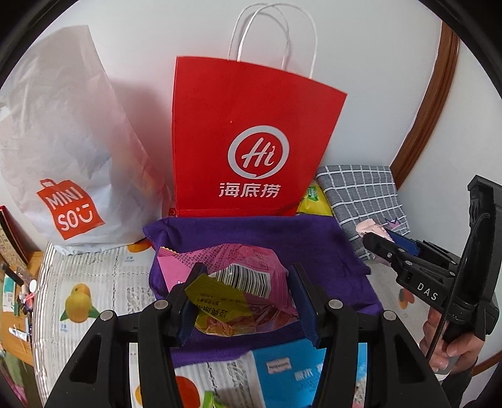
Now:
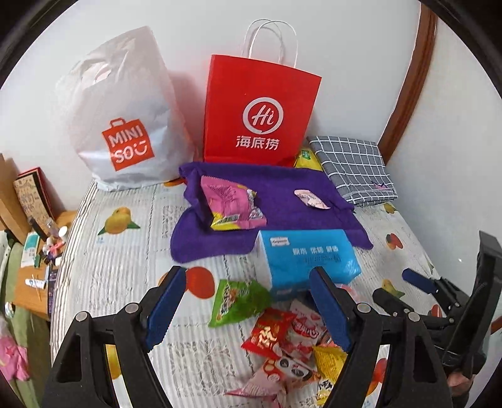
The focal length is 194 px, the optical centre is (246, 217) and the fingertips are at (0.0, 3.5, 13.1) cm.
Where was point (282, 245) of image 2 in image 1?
[282, 371]
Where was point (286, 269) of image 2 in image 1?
[284, 398]
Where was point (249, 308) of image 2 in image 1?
out of view
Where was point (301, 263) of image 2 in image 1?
[304, 388]
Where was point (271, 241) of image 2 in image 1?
[268, 367]
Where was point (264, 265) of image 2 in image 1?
[257, 386]
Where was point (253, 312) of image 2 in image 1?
out of view
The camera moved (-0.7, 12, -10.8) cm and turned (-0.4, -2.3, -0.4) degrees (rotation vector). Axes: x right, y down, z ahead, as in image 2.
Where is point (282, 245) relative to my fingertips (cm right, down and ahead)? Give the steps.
Match in image 1: (282, 371)
Lens distortion: too large to triangulate
Estimated depth ≈ 25.8 cm
Right of the camera = (x - centre x) · depth / focal length = (282 - 246) · 25.8 / 194 = 4.8 cm
Down from the camera = (y - centre y) · depth / focal length = (245 - 217) · 25.8 / 194 = 3.7 cm
From the fingertips = (right, down, depth) - fingertips = (4.8, 3.7, 25.8) - (0.0, 3.5, 13.1) = (4.8, 0.2, 12.7) cm
Would the fingertips close on that exact spot? no
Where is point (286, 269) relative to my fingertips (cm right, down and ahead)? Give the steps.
Match in image 1: (284, 398)
Lens distortion: too large to triangulate
Estimated depth ≈ 23.5 cm
Right of the camera ≈ 5.0 cm
Down from the camera ≈ 6.5 cm
From the fingertips = (right, down, depth) - fingertips = (5.0, 6.5, 23.5) - (0.0, 3.5, 13.1) = (5.0, 3.0, 10.4) cm
Would the fingertips close on that exact spot? no
